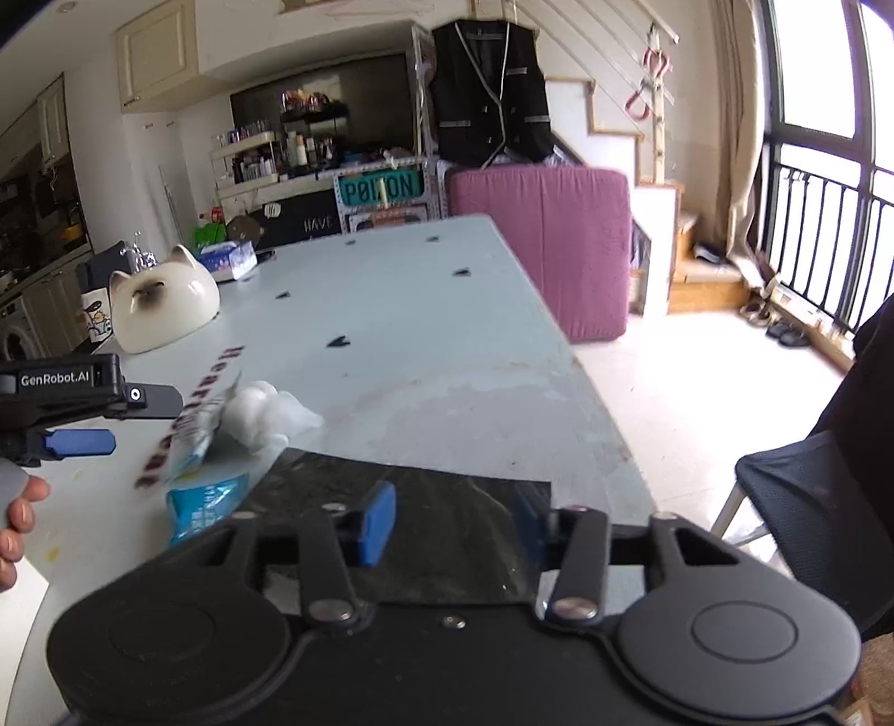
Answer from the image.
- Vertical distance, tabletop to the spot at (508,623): 11.2 cm
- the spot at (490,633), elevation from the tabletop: 11.3 cm
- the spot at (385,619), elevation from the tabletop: 11.3 cm
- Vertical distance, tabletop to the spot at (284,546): 10.0 cm
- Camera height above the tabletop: 17.6 cm
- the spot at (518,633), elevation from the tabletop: 11.2 cm
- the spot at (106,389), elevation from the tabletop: 11.4 cm
